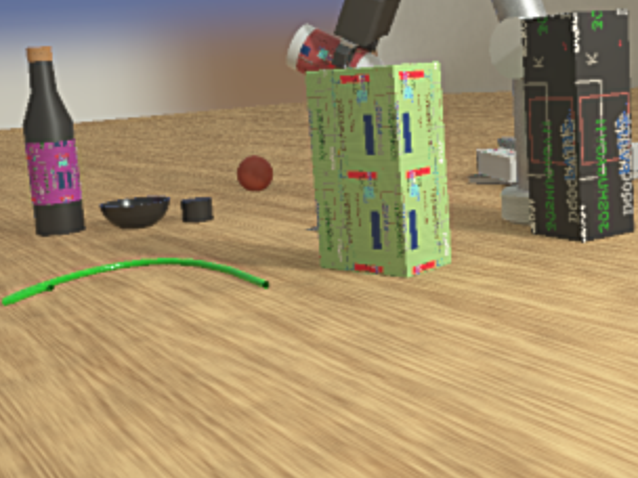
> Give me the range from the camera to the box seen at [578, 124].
Approximately 82.9 centimetres
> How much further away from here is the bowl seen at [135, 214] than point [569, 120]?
Approximately 29.2 centimetres
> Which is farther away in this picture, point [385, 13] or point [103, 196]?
Point [103, 196]
